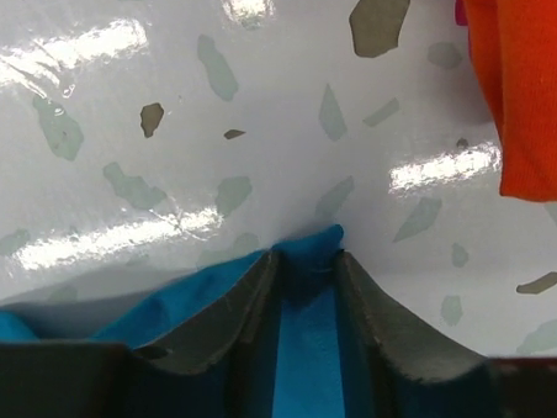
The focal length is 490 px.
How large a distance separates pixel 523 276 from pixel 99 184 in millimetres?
134

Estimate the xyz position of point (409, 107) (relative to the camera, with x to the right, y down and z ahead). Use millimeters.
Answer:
(36, -28, 131)

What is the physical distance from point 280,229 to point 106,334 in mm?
67

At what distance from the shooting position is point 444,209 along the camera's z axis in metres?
0.141

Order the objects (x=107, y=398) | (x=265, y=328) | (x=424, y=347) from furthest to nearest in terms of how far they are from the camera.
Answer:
(x=265, y=328), (x=424, y=347), (x=107, y=398)

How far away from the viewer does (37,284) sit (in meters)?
0.164

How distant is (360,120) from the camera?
13.3 cm

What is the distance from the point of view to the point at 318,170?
0.140 metres

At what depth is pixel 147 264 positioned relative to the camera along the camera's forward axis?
15.7 cm

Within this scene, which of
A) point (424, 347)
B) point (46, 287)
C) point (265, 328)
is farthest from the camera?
point (46, 287)

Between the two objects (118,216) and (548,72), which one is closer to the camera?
(548,72)

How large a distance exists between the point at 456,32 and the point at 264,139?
0.059 metres

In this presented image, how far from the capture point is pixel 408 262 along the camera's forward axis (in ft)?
0.491

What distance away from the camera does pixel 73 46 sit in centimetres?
13.2

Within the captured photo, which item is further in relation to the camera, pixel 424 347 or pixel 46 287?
pixel 46 287

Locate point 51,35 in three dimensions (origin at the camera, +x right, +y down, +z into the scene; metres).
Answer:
(-0.060, -0.046, 0.132)

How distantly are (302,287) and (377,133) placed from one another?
5.3 centimetres

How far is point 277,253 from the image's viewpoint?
0.471 ft

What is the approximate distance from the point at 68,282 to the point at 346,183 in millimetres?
97

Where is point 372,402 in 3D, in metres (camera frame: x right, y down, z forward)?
(0.014, 0.029, 0.071)

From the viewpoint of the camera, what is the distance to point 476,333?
0.158m

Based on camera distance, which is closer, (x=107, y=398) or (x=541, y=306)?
(x=107, y=398)

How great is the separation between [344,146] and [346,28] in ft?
0.103
